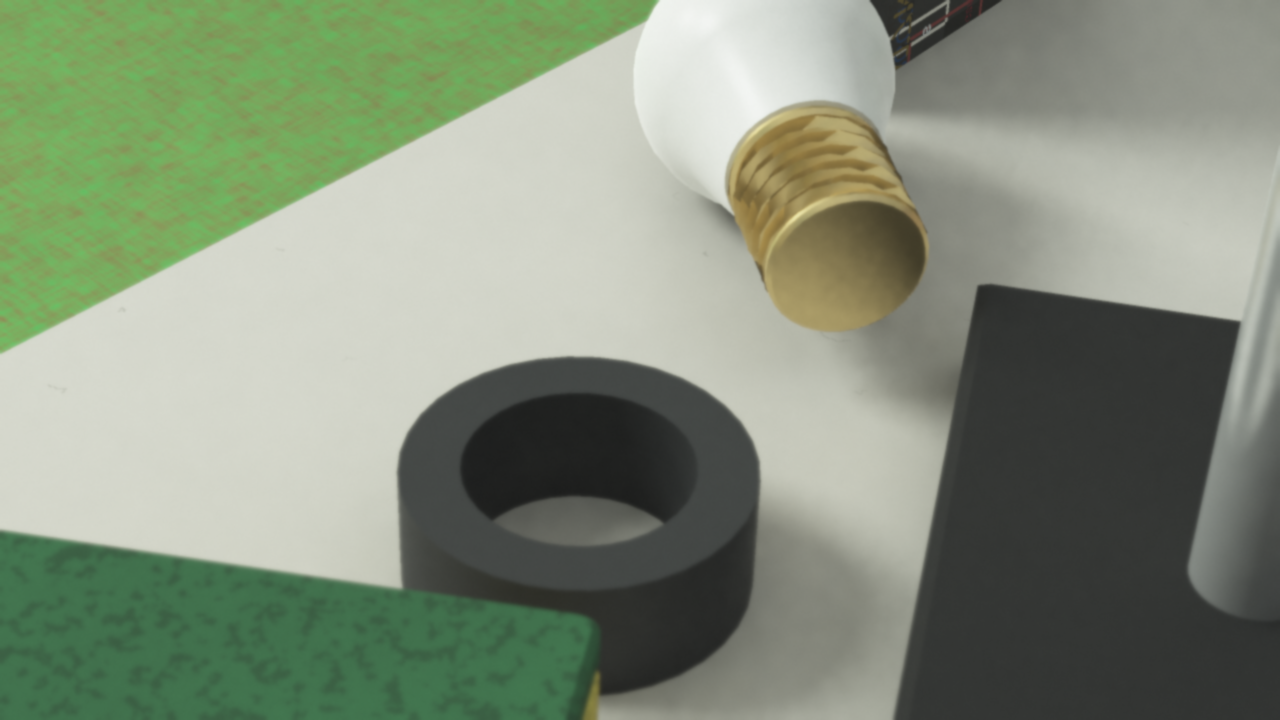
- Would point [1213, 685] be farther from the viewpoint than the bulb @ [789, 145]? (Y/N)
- N
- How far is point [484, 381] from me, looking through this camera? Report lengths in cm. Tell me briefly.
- I'd say 35.0 cm.
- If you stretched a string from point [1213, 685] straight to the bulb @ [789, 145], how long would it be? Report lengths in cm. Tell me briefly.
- Around 11.0 cm, point to point.
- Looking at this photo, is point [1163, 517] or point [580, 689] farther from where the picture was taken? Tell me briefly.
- Point [1163, 517] is more distant.
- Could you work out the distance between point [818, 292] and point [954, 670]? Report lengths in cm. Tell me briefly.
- Best guess: 7.9 cm.
